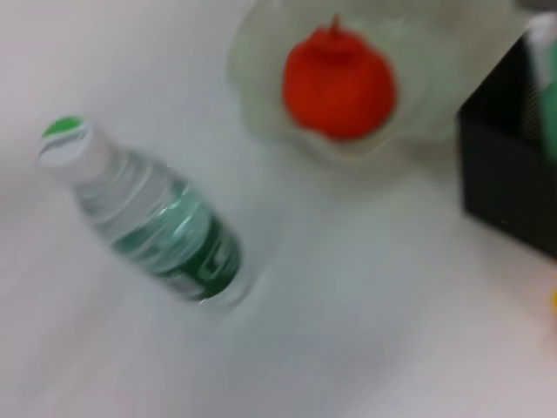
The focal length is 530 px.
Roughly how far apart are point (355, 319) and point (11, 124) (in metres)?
0.423

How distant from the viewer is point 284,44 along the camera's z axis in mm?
447

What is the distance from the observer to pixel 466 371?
310 millimetres

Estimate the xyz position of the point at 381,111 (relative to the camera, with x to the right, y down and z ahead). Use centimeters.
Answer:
(7.2, -7.2, 38.8)

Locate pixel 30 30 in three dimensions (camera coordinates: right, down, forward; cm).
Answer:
(-29.9, -21.2, 62.8)

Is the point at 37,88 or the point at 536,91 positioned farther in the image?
the point at 37,88

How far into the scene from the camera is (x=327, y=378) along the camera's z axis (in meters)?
0.331

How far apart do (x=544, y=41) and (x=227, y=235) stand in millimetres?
212

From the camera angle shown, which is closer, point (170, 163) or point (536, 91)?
point (536, 91)

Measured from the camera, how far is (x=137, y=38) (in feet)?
1.841

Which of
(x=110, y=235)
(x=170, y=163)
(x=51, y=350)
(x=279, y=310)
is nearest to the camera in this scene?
(x=110, y=235)

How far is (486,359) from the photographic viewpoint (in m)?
0.310

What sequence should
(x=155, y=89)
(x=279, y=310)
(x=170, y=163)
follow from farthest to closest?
(x=155, y=89)
(x=170, y=163)
(x=279, y=310)

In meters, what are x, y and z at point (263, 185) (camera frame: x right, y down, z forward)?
(-0.017, -0.019, 0.420)

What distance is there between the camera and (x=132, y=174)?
27.0 centimetres

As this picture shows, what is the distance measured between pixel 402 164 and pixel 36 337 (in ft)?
1.018

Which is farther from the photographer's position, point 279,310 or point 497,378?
point 279,310

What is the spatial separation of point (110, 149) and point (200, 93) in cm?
25.1

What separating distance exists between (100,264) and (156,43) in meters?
0.248

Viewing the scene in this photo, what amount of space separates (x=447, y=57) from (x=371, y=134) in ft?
0.292

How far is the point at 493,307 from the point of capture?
12.72 inches

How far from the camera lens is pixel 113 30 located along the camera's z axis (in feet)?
1.903

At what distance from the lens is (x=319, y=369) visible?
1.100 ft
